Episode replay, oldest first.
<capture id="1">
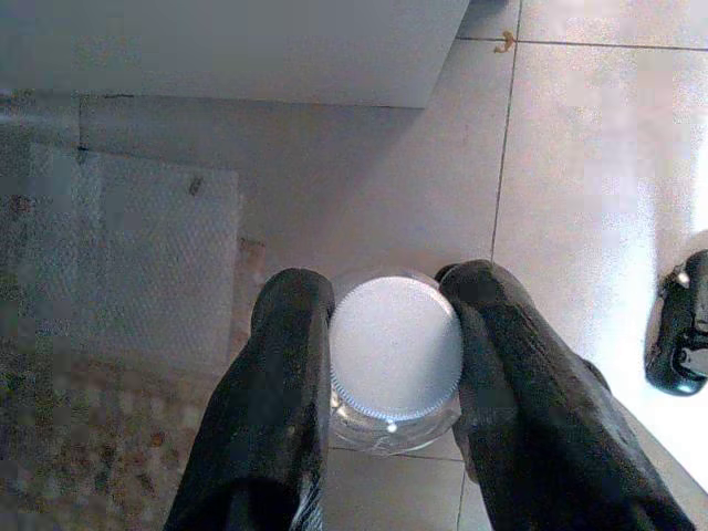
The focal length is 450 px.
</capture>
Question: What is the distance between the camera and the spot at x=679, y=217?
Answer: Approximately 59.2 cm

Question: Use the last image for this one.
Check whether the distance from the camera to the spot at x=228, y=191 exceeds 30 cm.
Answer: Yes

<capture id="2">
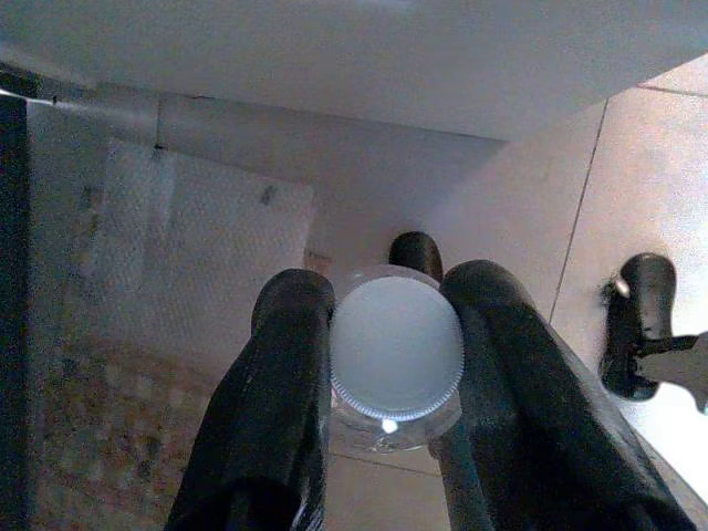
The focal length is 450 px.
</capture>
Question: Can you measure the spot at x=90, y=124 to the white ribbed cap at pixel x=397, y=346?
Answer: Approximately 70.5 cm

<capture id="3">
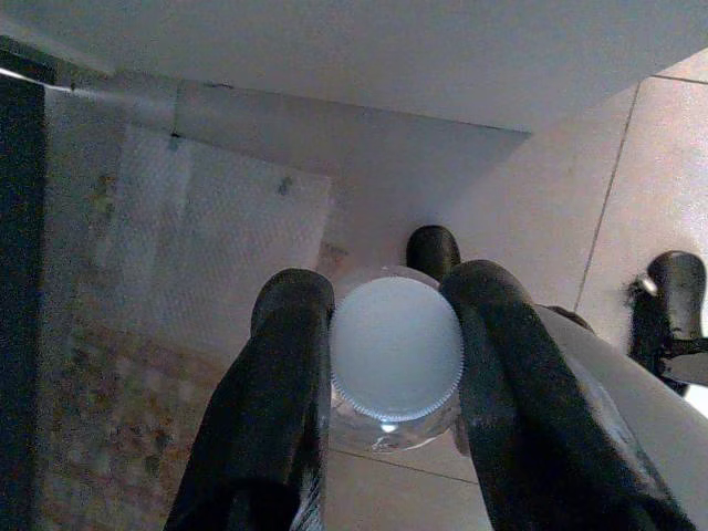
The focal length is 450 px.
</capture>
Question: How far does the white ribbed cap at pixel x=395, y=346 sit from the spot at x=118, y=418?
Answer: Approximately 76.4 cm

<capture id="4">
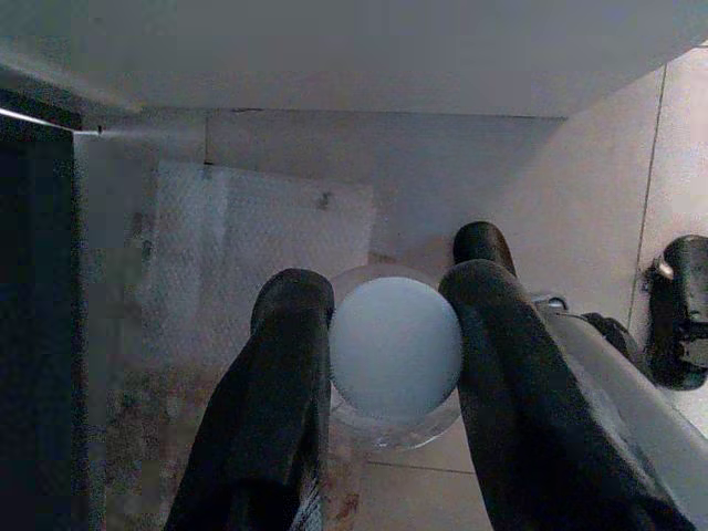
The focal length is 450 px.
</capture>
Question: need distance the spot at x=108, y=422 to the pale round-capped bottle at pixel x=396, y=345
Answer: Approximately 74.5 cm

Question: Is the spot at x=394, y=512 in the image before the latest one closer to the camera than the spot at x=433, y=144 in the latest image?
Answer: No

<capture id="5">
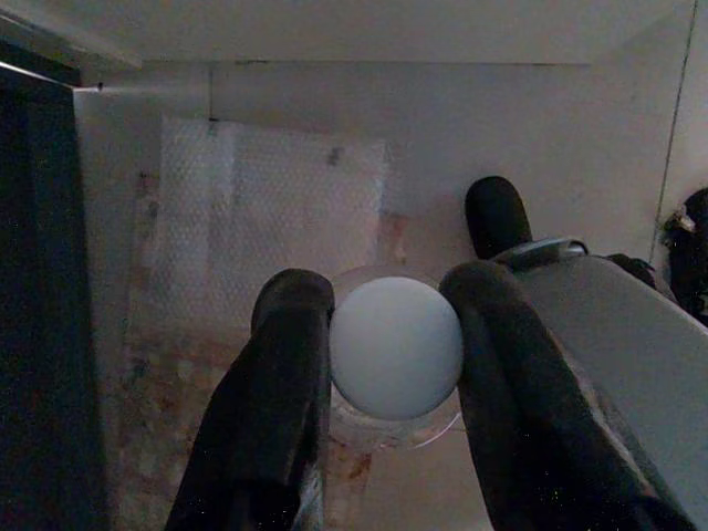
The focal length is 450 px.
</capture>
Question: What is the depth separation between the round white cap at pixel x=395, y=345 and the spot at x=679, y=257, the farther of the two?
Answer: Approximately 48.6 cm

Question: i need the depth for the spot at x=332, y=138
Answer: Approximately 57.9 cm

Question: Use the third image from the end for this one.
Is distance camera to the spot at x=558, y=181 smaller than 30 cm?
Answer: No

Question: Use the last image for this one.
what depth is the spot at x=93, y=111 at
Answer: Approximately 61.6 cm

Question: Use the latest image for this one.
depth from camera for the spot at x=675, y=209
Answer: Approximately 57.0 cm

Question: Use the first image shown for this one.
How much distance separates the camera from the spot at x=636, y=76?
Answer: Approximately 57.7 cm

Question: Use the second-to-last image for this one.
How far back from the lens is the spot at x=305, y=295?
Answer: Approximately 8.8 cm

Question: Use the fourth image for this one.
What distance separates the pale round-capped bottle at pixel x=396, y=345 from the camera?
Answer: Approximately 8.7 cm

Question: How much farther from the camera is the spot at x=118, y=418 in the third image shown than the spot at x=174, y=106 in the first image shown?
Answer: 10.1 cm

